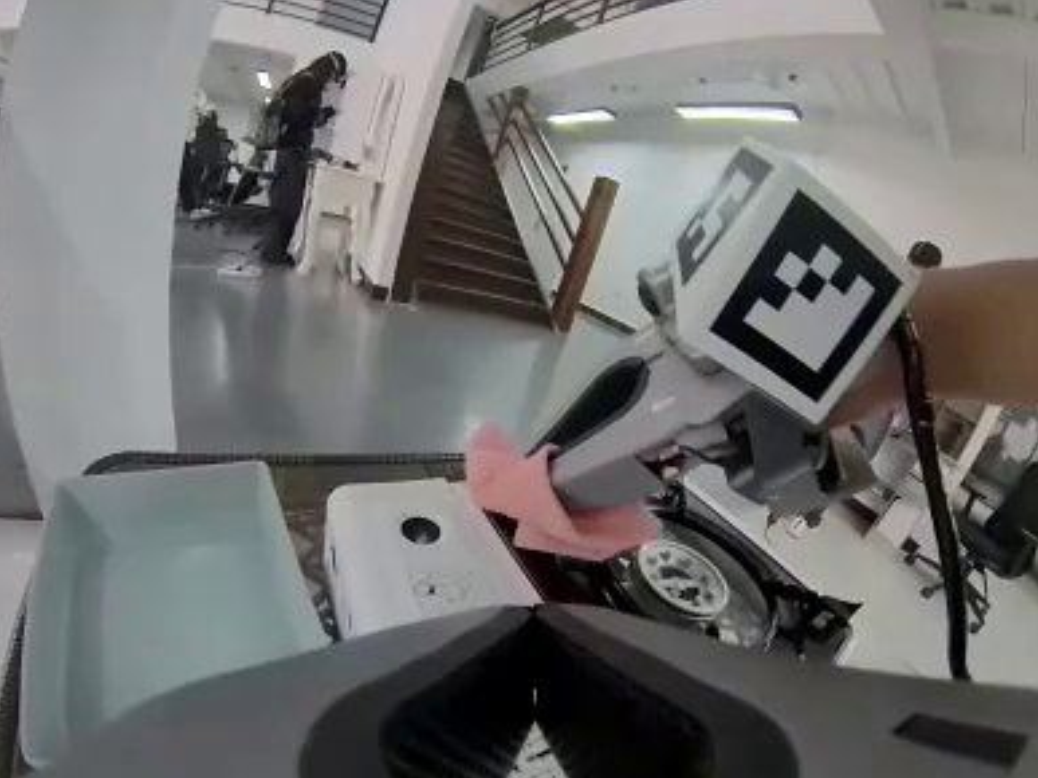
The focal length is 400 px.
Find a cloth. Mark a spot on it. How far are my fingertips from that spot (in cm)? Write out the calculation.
Where the fingertips would meet: pixel (550, 586), depth ≈ 11.0 cm
Cloth: pixel (513, 489), depth ≈ 20.3 cm
Forward = object depth - fingertip depth = 20.3 - 11.0 = 9.3 cm
Right of the fingertips ≈ -1.3 cm
Down from the fingertips ≈ -0.8 cm
Straight-line distance = sqrt(forward^2 + right^2 + down^2) = sqrt(9.3^2 + (-1.3)^2 + (-0.8)^2) = 9.4 cm
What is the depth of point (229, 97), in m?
3.27
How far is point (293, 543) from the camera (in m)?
0.29
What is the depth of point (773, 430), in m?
0.14
